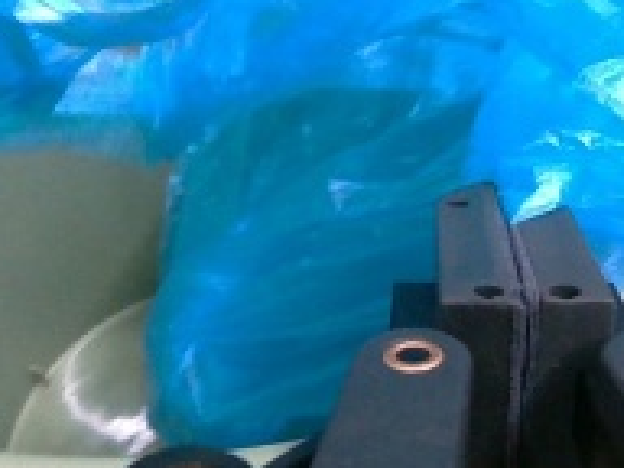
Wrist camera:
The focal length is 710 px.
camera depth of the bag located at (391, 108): 12cm
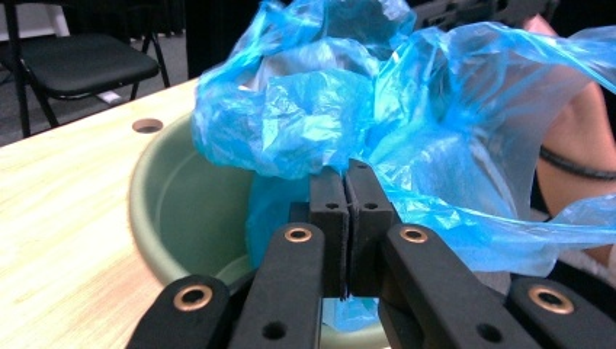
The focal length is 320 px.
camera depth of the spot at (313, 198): 9cm
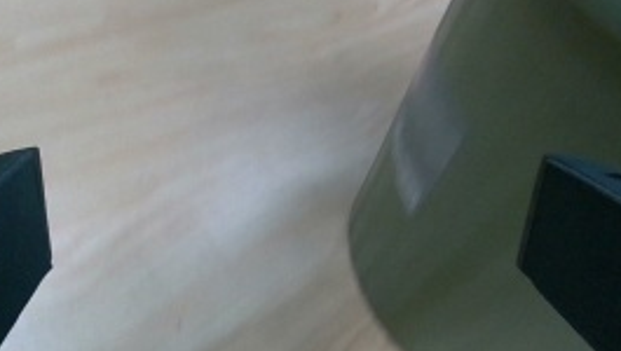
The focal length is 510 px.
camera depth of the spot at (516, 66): 16cm
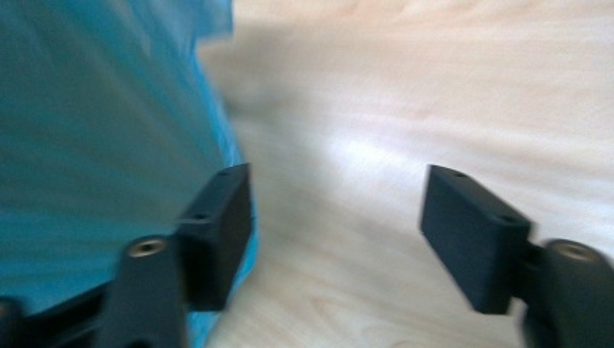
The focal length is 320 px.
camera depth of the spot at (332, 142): 21cm
